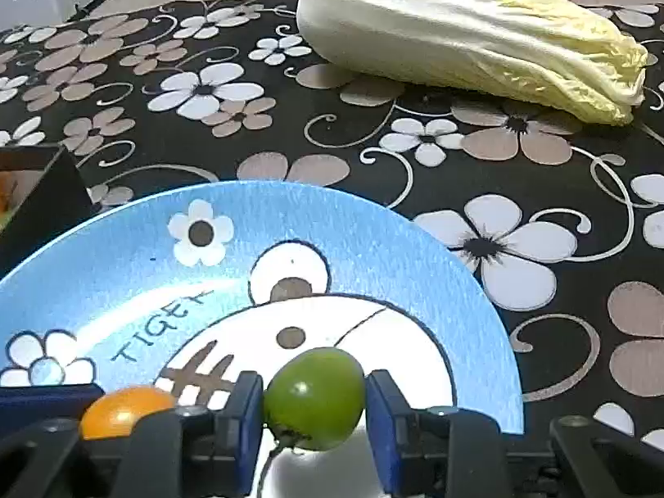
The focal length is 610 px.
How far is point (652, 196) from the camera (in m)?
0.259
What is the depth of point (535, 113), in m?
0.320
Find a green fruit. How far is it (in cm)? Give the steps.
Location: (313, 398)
Edges: (314, 348), (314, 450)
Span in pixels = 450 - 348 = 102 px
Real span ~ 2.5 cm
Depth = focal length * real span / span in pixels = 610 * 2.5 / 102 = 15.0 cm
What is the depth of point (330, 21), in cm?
33.2
